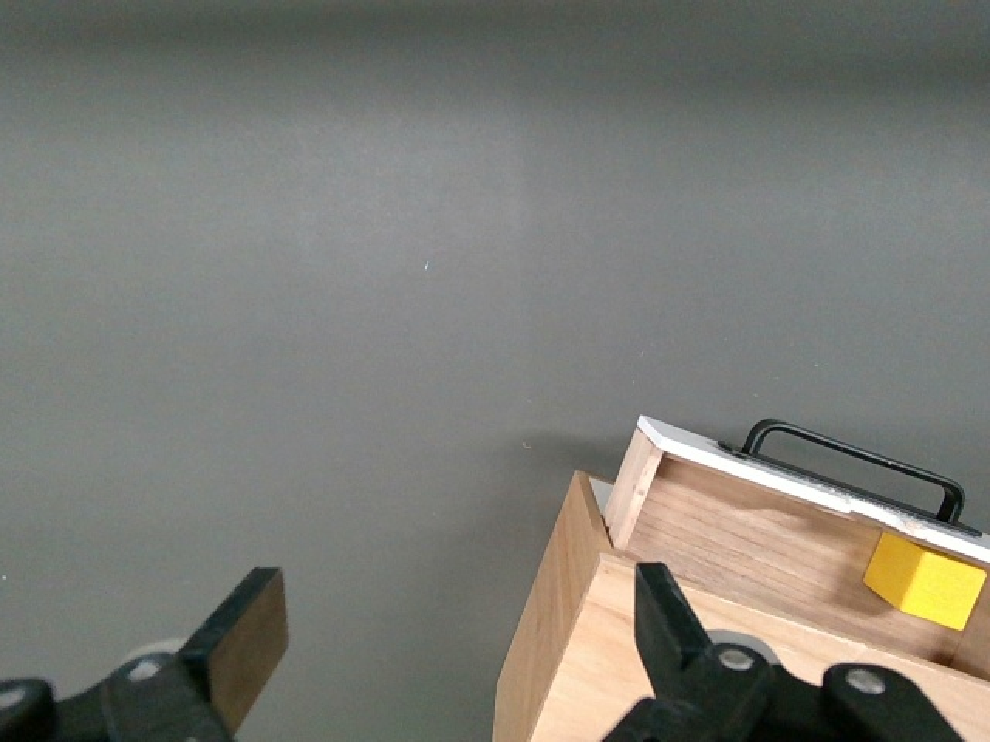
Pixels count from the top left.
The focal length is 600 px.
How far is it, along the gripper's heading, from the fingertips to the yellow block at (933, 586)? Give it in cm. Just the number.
27.4
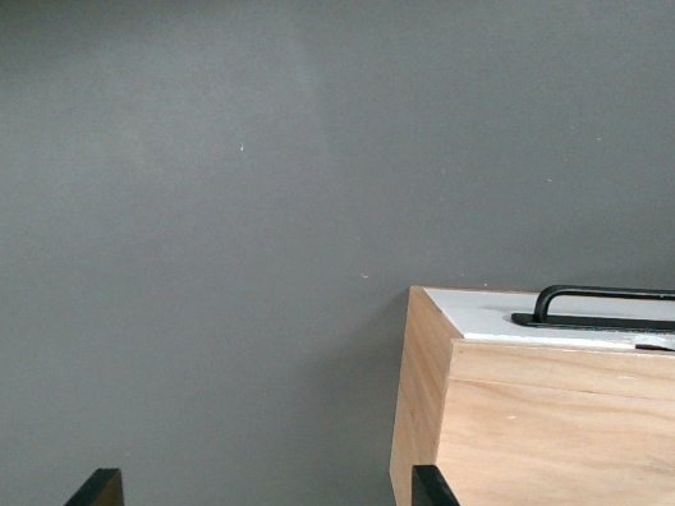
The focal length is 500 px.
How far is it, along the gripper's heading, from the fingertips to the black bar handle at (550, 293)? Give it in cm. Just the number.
26.9
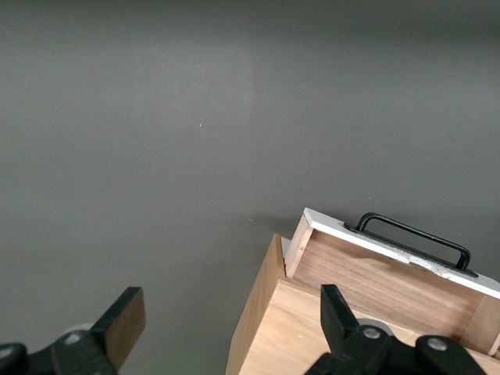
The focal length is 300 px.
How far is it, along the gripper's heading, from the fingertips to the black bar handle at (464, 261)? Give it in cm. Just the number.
27.0
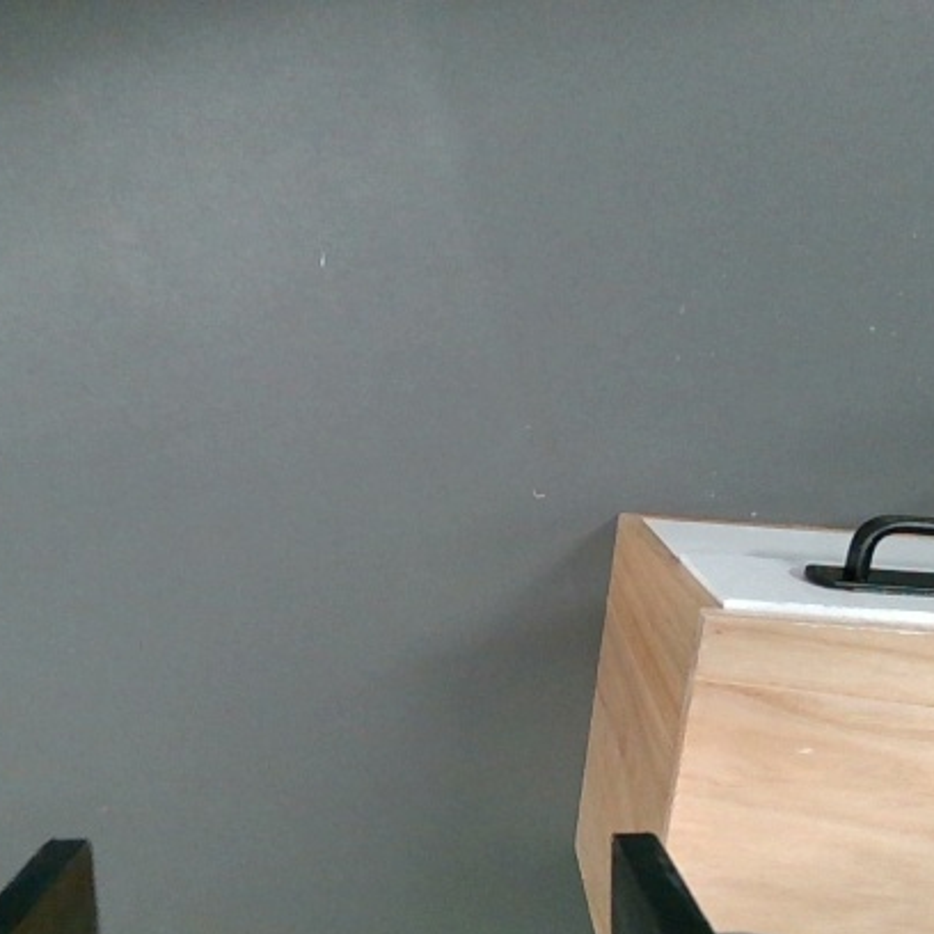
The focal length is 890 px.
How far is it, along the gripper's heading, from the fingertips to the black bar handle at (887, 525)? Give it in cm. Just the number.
26.8
